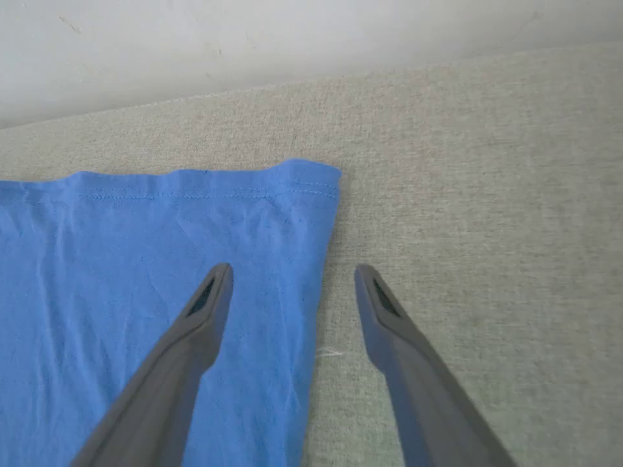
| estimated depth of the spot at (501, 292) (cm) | 14 |
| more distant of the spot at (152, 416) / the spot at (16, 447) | spot at (16, 447) |
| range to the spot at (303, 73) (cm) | 33 |
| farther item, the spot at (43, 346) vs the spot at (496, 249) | spot at (43, 346) |
